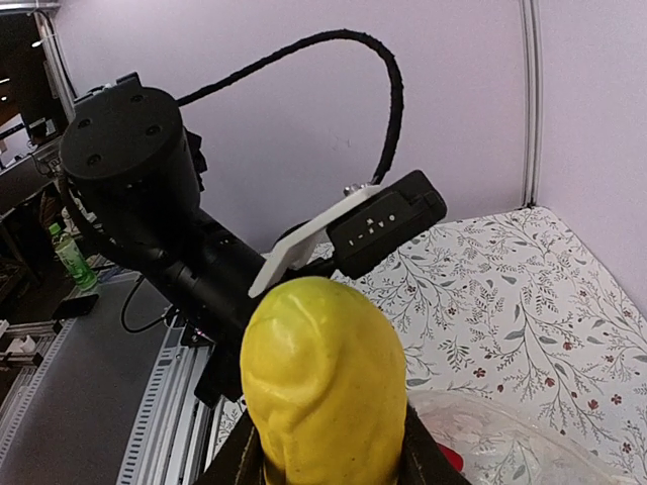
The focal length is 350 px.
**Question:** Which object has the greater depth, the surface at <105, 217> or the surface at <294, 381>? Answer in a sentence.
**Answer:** Of the surface at <105, 217> and the surface at <294, 381>, the more remote from the camera is the surface at <105, 217>.

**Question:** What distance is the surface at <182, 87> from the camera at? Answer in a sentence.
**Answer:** The surface at <182, 87> appears at a camera distance of 24.8 inches.

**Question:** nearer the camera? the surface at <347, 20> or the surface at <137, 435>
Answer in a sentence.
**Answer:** Comparing how far the surface at <347, 20> and the surface at <137, 435> are from the camera, the nearer is the surface at <137, 435>.

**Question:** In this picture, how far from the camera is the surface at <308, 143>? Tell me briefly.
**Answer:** The depth of the surface at <308, 143> is 28.0 inches.

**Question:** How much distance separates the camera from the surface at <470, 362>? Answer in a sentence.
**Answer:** Judging by eye, the surface at <470, 362> is 17.5 inches from the camera.

